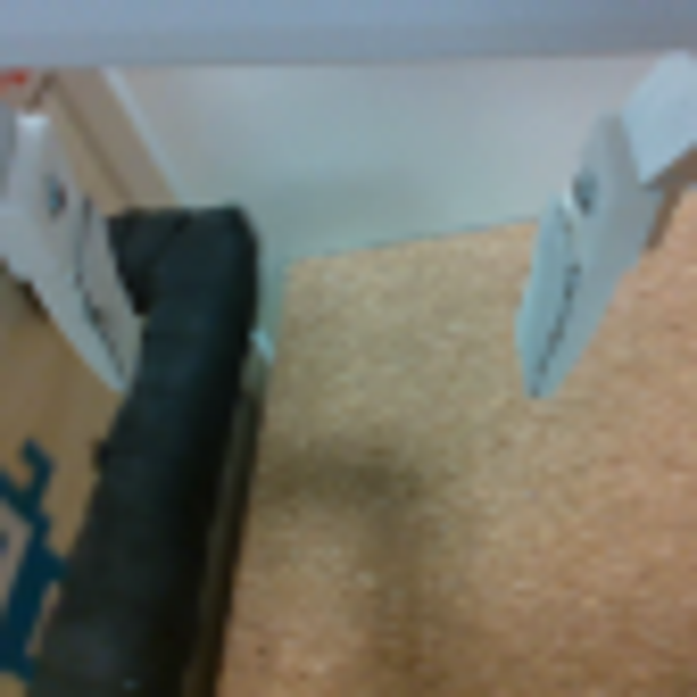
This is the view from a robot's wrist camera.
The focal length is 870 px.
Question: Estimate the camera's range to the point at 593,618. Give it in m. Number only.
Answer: 0.318

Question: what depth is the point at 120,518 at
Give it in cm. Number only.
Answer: 19.7

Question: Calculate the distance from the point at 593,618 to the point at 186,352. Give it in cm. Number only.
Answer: 18.4

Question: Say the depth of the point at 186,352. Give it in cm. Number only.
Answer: 23.1

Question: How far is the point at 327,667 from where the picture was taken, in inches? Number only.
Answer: 13.1

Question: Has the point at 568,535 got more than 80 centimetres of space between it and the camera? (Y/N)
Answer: N

